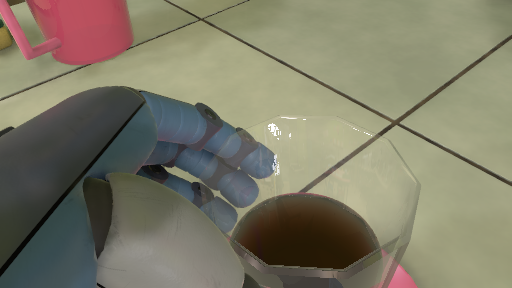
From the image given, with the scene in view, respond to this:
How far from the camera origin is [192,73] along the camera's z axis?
0.437 metres

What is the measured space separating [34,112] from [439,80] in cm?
39.5

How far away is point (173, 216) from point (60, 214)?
2.1 centimetres

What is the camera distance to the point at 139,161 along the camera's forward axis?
101 mm

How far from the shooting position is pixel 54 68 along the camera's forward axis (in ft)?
1.502

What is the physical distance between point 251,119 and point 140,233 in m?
0.301

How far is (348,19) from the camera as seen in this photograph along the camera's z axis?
0.511 meters

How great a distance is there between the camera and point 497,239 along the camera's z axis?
0.269 meters

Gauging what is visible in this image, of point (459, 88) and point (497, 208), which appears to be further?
point (459, 88)

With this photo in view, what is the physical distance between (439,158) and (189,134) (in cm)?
24.9

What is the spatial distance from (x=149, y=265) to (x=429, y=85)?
382 mm

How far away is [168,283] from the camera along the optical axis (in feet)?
0.258

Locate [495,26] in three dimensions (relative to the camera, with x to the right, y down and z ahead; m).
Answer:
(0.279, -0.137, 0.480)

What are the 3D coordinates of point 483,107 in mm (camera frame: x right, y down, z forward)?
(204, -33, 370)

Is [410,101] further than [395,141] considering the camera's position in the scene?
Yes

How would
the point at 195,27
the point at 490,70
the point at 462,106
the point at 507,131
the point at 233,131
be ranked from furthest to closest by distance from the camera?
the point at 195,27 → the point at 490,70 → the point at 462,106 → the point at 507,131 → the point at 233,131

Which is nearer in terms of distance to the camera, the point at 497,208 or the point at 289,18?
the point at 497,208

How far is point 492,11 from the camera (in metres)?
0.508

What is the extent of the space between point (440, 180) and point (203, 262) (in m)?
0.271

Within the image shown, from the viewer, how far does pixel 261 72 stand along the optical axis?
432 millimetres

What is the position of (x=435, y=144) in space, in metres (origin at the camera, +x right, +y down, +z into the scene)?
(0.148, 0.000, 0.340)

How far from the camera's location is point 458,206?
0.290 metres

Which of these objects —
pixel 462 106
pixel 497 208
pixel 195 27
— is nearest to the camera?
pixel 497 208
